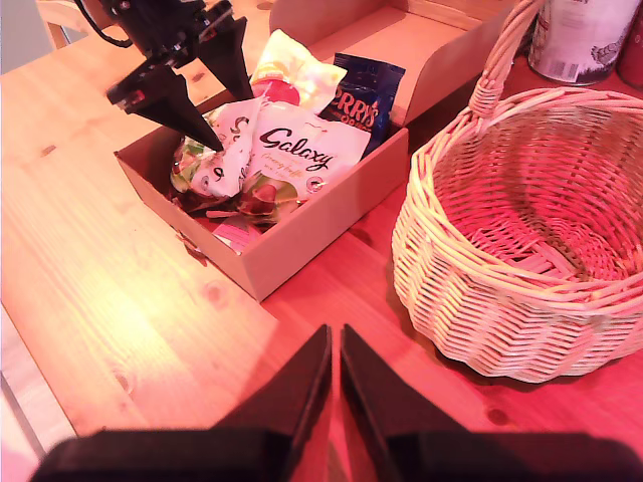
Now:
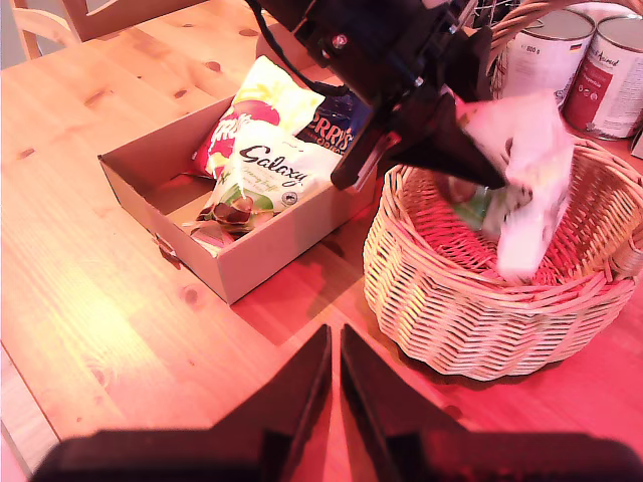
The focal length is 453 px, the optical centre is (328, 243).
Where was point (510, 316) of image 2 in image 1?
[563, 318]
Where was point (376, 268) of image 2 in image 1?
[405, 262]
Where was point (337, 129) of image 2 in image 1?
[361, 103]
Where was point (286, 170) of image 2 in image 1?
[310, 153]
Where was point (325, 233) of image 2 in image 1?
[352, 221]
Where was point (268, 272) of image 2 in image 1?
[292, 266]
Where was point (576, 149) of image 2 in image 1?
[632, 112]
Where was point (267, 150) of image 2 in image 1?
[289, 132]
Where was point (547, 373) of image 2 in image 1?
[605, 370]
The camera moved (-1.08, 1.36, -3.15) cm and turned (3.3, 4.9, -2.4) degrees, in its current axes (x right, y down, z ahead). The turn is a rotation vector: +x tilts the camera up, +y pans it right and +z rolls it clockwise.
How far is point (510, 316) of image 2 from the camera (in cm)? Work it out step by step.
In image 1: (563, 318)
Lens distortion: small
Without the rotation = (563, 318) rotated by (-3.3, -4.9, 2.4) degrees = (514, 350)
Shift in y = 350 - 316 = 34 px
Pixels from centre = 350 - 243 = 107 px
Depth = (focal length * move down - pixels from centre * move ahead) / shift = (453 * 1.36 - 107 * (-3.15)) / 34 = (616.08 - (-337.05)) / 34 = 953.13 / 34 = 28.0 cm
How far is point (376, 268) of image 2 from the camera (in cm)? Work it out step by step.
In image 1: (405, 262)
Lens distortion: small
Without the rotation = (405, 262) rotated by (-3.3, -4.9, 2.4) degrees = (364, 290)
Shift in y = 290 - 268 = 22 px
Pixels from centre = 290 - 243 = 47 px
Depth = (focal length * move down - pixels from centre * move ahead) / shift = (453 * 1.36 - 47 * (-3.15)) / 22 = (616.08 - (-148.05)) / 22 = 764.13 / 22 = 34.7 cm
